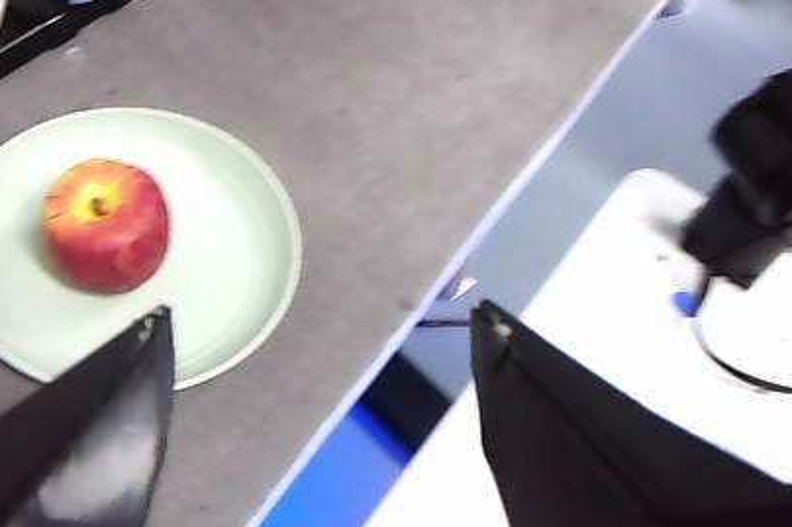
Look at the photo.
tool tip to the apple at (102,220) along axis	32.2 centimeters
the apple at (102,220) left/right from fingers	left by 11.9 centimeters
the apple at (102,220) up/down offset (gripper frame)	down by 13.0 centimeters
